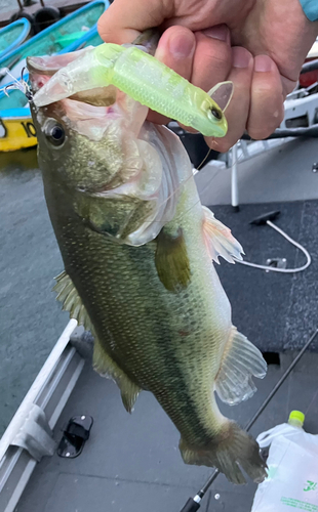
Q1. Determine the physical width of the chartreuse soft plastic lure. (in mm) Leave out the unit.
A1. 27

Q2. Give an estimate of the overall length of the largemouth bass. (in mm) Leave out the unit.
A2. 364

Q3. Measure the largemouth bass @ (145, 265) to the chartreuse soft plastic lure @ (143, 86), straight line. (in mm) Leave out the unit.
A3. 160

